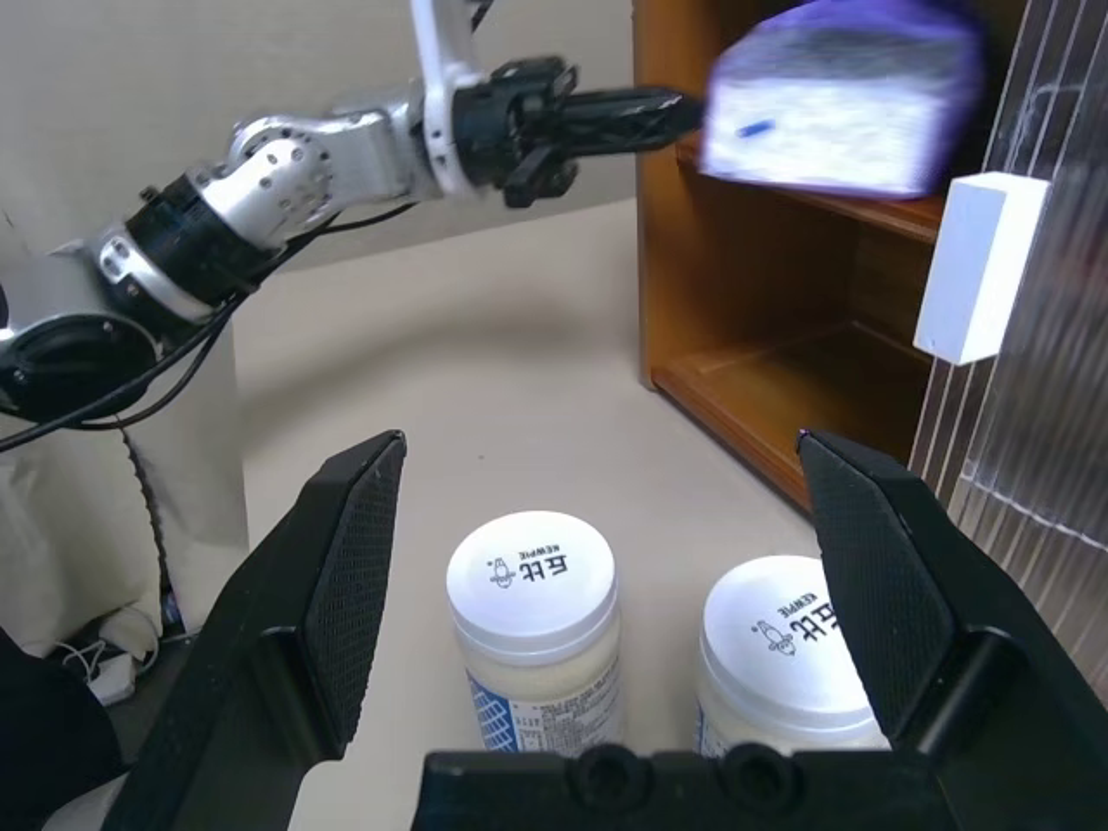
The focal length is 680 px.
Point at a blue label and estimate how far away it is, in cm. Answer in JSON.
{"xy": [494, 710], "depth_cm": 19.9}
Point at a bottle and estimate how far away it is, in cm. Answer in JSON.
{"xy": [532, 575], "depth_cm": 19.2}
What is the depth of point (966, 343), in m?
0.190
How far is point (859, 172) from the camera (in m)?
0.247
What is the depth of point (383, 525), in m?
0.097
